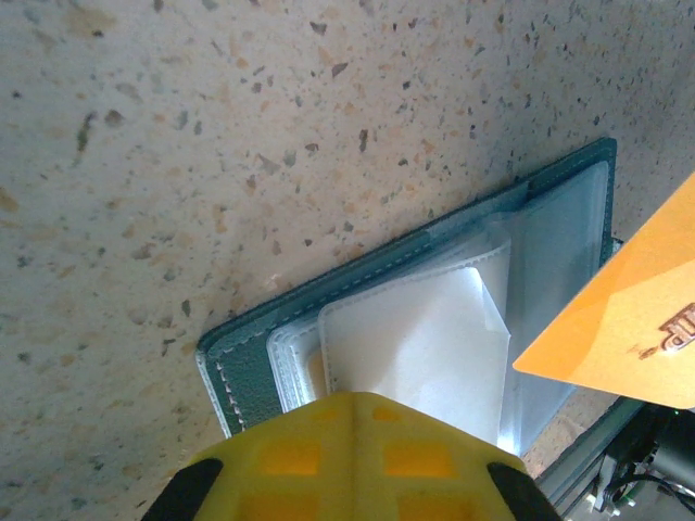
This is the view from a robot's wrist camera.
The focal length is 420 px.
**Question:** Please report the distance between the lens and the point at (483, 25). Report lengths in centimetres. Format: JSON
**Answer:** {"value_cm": 9.5}

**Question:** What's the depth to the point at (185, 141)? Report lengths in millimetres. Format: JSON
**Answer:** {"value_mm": 63}

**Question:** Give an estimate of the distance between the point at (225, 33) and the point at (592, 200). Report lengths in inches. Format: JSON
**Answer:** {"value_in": 5.3}

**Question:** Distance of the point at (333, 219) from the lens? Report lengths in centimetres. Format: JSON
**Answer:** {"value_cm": 8.6}

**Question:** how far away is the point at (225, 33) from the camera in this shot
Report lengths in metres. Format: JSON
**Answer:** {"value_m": 0.062}

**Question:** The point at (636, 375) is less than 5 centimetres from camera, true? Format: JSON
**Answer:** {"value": false}

